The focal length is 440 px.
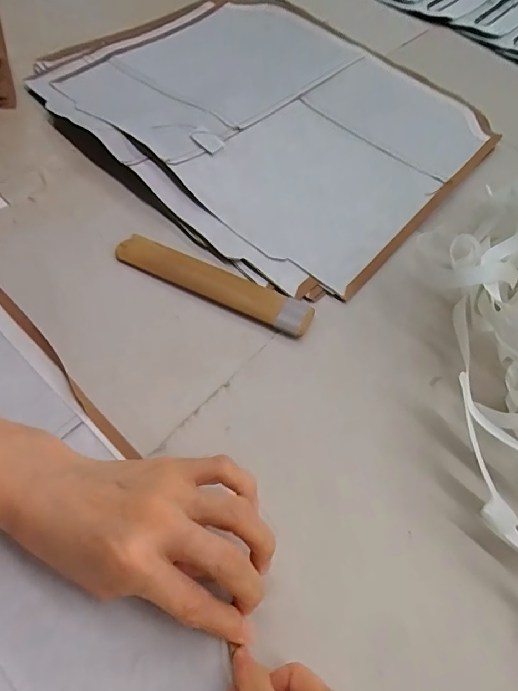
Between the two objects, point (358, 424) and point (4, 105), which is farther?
point (4, 105)

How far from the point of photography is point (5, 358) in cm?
31.5

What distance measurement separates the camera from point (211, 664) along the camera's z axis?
227 millimetres

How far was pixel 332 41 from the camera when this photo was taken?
543 mm

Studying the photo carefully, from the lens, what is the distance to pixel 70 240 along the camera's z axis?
378mm

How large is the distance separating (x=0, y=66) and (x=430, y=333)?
0.51 metres

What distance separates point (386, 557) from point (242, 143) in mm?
383

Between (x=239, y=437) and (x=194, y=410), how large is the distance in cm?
3.6

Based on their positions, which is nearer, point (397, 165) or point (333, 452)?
point (333, 452)

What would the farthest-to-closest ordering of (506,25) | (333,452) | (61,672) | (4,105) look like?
(506,25)
(4,105)
(333,452)
(61,672)

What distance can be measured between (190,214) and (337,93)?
0.822 ft

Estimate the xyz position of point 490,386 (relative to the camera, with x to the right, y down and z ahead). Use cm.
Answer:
(17.2, 3.1, 33.5)

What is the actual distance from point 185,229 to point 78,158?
144mm

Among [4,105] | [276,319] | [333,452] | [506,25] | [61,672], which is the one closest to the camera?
[61,672]

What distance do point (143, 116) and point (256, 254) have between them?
0.20m

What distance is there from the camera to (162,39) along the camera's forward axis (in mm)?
557

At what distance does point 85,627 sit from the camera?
0.763 feet

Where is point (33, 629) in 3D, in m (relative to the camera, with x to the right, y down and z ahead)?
(-0.122, 0.153, 0.229)

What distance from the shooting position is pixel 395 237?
399 mm

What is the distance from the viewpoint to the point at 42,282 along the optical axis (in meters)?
0.35

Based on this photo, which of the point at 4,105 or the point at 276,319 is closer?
the point at 276,319

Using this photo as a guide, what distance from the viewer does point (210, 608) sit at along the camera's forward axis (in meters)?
0.22

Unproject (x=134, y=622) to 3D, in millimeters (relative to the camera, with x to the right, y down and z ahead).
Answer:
(-68, 152, 236)
